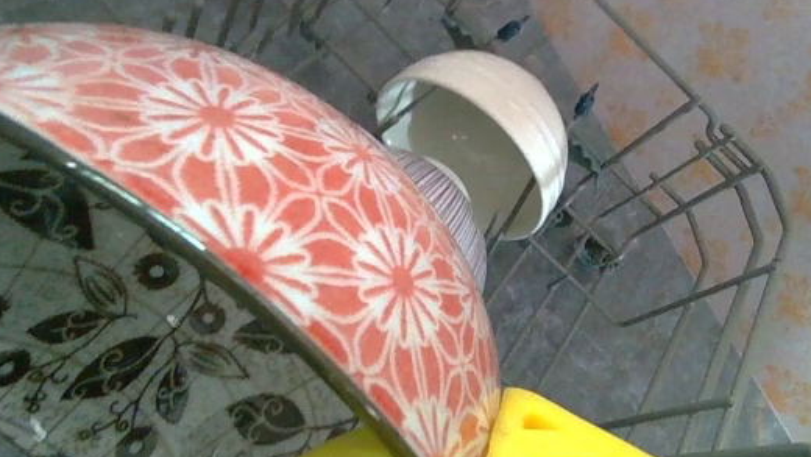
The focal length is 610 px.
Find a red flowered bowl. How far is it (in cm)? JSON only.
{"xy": [236, 167], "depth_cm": 6.3}
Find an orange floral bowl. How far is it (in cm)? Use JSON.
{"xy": [212, 265], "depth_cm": 5.4}
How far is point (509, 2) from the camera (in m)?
0.559
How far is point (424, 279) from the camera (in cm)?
7.4
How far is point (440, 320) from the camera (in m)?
0.073
